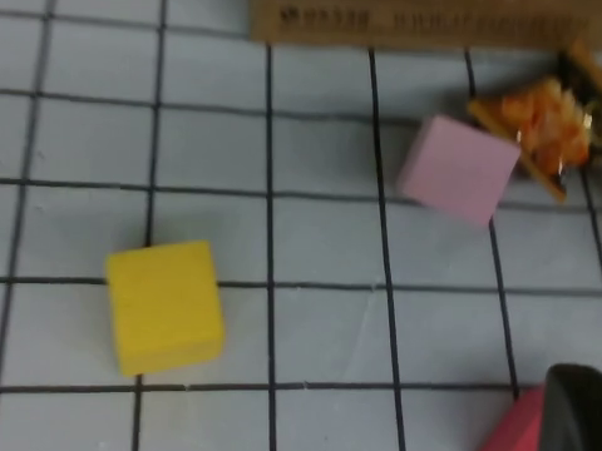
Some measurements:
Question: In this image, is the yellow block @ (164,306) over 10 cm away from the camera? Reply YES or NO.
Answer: YES.

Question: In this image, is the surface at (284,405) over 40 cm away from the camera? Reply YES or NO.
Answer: NO.

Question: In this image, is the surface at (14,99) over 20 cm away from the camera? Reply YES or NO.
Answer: YES.

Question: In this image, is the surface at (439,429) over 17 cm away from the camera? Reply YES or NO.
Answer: YES.

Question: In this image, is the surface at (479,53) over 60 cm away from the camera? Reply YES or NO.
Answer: NO.

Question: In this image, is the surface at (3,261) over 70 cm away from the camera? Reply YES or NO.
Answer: NO.

